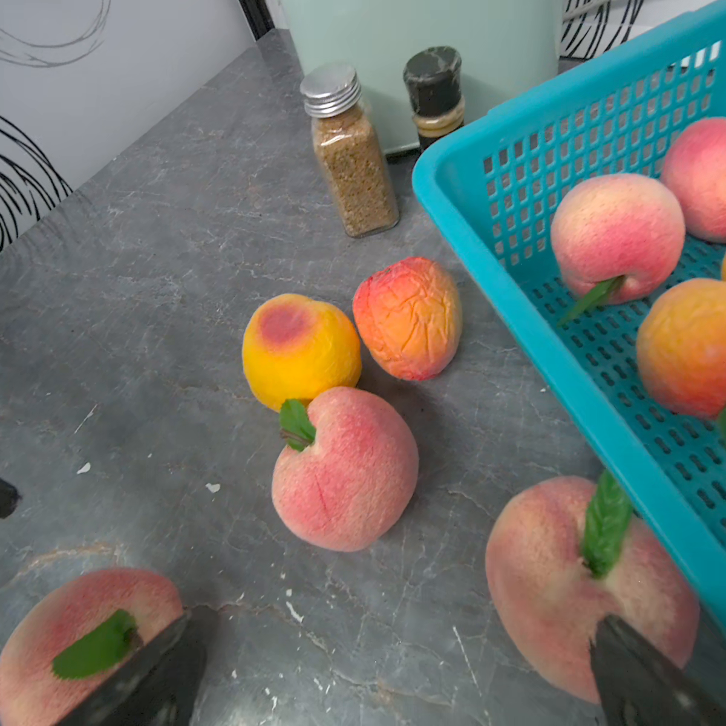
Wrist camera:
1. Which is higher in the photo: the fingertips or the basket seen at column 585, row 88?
The basket seen at column 585, row 88
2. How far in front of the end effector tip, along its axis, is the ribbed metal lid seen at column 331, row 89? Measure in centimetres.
26.2
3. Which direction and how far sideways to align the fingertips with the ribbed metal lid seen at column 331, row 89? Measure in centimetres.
4.9 left
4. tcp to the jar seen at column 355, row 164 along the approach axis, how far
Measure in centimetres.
27.9
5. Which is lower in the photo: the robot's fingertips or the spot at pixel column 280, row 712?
The spot at pixel column 280, row 712
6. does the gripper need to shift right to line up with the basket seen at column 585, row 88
Yes
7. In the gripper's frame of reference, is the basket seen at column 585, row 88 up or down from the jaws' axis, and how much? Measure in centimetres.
11.6 up
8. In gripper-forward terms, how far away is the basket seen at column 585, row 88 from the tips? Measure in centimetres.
21.8
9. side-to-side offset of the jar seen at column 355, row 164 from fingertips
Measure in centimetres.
3.6 left
